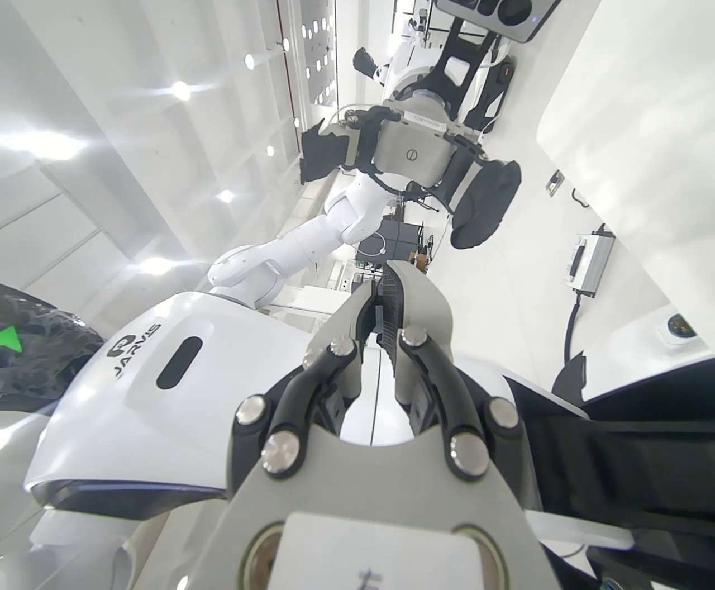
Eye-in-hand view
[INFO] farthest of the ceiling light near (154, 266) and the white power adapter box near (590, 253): the ceiling light
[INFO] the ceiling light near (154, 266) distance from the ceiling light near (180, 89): 298.5cm
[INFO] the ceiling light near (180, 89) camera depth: 406.2cm
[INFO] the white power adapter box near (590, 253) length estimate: 26.9cm
